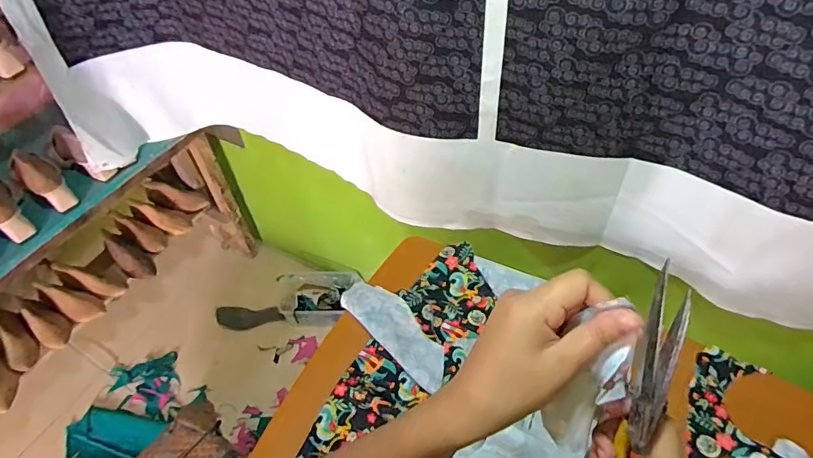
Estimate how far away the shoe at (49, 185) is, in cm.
109.0
